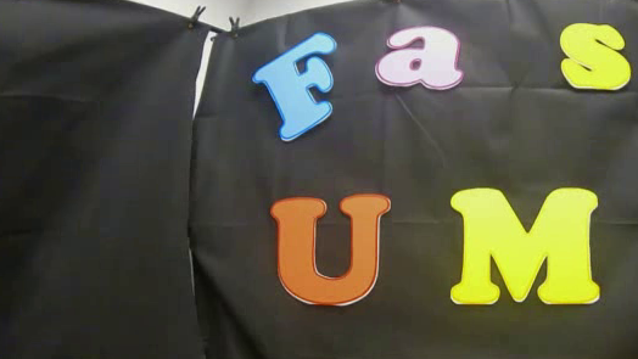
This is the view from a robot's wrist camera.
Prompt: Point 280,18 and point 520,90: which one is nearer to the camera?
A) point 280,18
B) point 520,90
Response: B

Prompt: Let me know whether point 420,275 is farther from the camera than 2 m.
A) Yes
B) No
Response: B

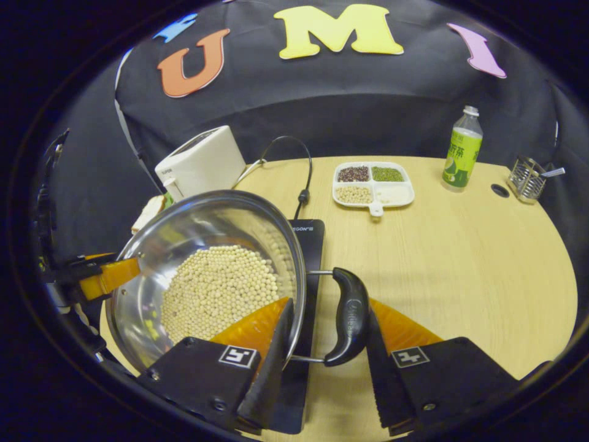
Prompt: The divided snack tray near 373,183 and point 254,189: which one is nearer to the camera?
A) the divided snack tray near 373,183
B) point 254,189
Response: A

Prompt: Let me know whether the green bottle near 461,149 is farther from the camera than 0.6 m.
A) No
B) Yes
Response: A

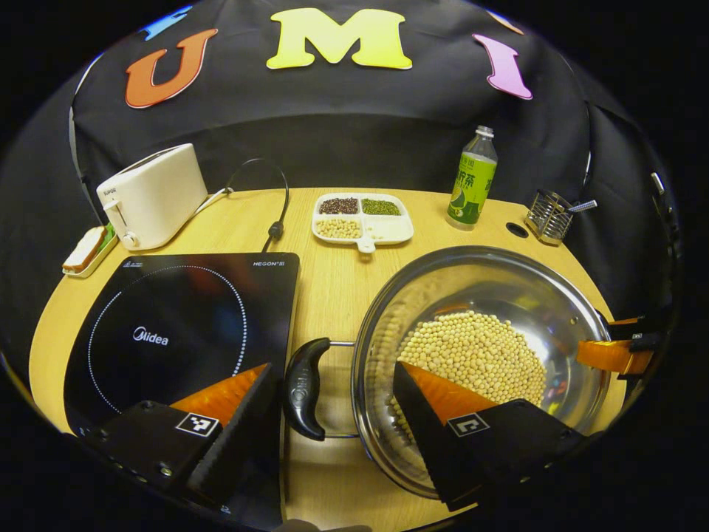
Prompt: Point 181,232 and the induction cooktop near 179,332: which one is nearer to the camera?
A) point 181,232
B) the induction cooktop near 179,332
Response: B

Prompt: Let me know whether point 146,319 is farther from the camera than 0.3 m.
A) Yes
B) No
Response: B

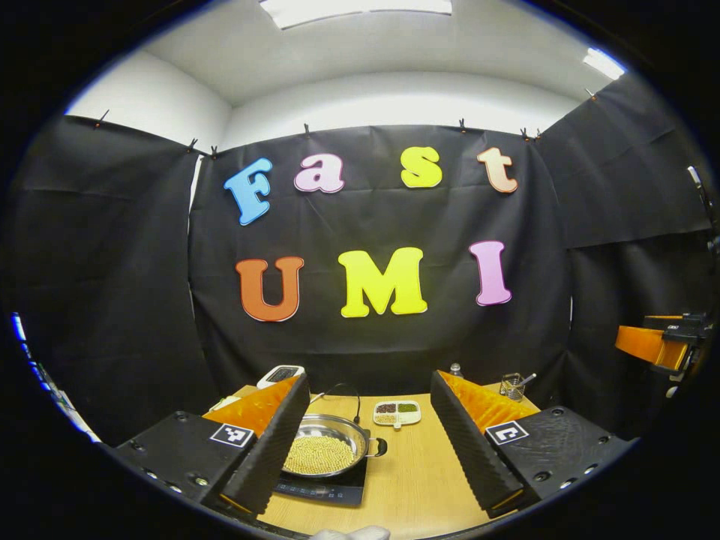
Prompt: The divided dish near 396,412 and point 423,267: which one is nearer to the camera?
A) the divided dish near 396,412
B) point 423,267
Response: A

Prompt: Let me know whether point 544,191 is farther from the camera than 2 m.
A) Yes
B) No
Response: B

